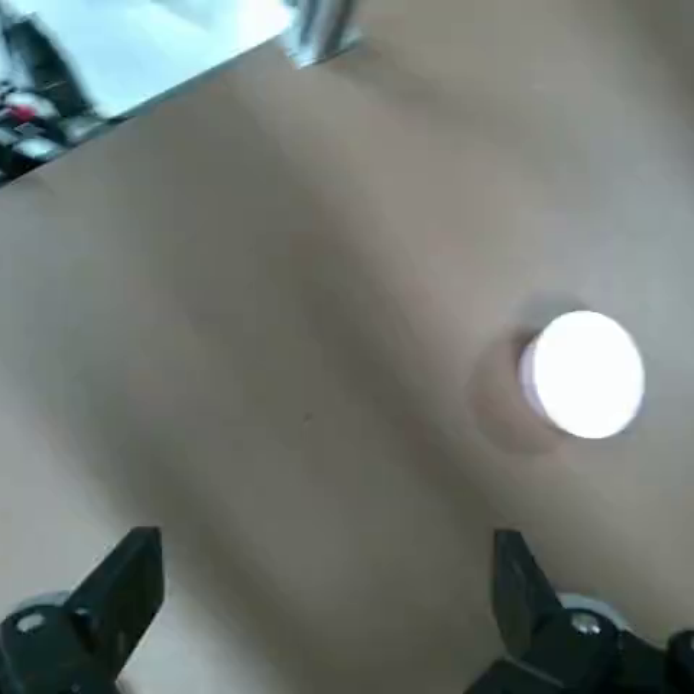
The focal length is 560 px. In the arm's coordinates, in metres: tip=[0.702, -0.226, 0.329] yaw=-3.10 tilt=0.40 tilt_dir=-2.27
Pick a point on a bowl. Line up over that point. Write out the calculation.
Bowl: at (581, 375)
Spot straight below the gripper: (251, 477)
Error right in the picture: about 0.299 m
Error up in the picture: about 0.092 m
Picture right, in the arm's axes = (cos(yaw), sin(yaw)) = (cos(-3.10), sin(-3.10)) = (-0.999, -0.042)
Picture up, in the arm's axes = (-sin(yaw), cos(yaw)) = (0.042, -0.999)
Move = error right * picture right + error up * picture up = 0.299 * (-0.999, -0.042) + 0.092 * (0.042, -0.999) = (-0.295, -0.104) m
New position = tip + move = (0.702, -0.226) + (-0.295, -0.104) = (0.407, -0.330) m
Length of the move = sqrt((-0.295)^2 + (-0.104)^2) = 0.313 m
Lined up already (within 0.02 m)? 0.313 >= 0.02, so no
